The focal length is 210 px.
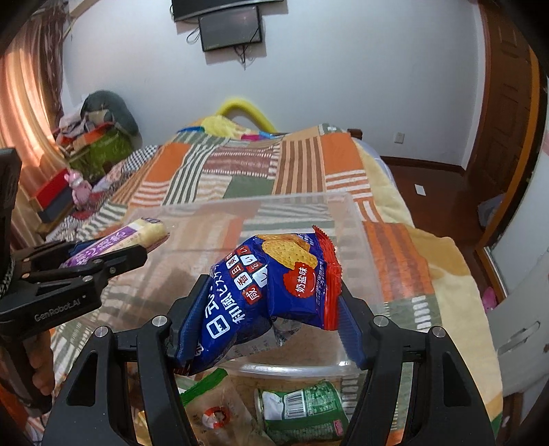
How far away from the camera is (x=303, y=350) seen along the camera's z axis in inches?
6.13

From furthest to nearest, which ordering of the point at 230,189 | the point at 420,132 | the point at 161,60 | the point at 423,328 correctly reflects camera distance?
1. the point at 420,132
2. the point at 161,60
3. the point at 230,189
4. the point at 423,328

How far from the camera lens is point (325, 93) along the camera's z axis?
1.202 metres

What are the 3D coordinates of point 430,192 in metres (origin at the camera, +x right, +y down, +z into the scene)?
(1.205, -0.266, 1.218)

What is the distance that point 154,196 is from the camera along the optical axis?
535 mm

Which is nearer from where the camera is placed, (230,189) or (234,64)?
(230,189)

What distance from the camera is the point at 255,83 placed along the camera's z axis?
118.4cm

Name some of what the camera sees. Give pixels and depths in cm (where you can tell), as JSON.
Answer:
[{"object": "green packet", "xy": [302, 412]}, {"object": "crumpled blue cracker bag", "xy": [270, 292], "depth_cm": 8.3}, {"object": "yellow pack", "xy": [137, 236], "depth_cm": 15.1}, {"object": "clear plastic bin", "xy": [363, 240]}]

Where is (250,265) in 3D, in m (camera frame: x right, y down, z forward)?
(-0.008, 0.017, 0.094)

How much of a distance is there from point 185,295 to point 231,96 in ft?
4.740

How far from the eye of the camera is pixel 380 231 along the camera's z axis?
0.233 metres

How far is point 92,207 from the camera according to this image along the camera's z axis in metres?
0.756

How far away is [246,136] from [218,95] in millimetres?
826

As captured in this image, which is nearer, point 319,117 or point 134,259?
point 134,259

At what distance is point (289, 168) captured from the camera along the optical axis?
53.2 cm

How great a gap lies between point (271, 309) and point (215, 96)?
1558mm

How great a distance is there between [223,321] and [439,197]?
1.707 meters

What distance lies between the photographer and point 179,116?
4.402 ft
